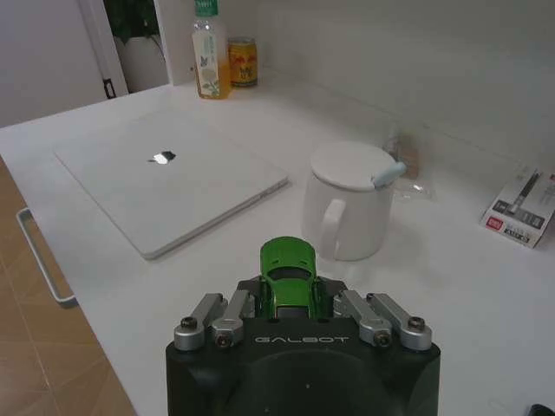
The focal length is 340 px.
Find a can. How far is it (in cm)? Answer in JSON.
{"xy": [243, 60], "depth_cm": 67.2}
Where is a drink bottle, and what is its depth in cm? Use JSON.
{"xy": [205, 51], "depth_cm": 61.0}
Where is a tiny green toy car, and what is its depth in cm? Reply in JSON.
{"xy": [289, 270], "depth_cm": 20.0}
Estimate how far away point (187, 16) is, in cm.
67.0
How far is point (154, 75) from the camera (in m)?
2.416
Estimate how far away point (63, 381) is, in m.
0.975
